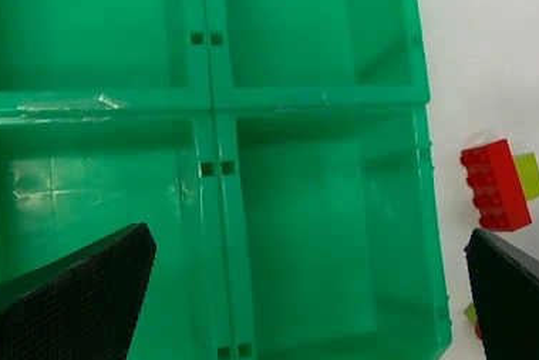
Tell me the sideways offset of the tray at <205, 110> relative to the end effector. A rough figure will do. 5 cm left
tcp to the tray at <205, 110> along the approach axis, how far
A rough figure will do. 11 cm
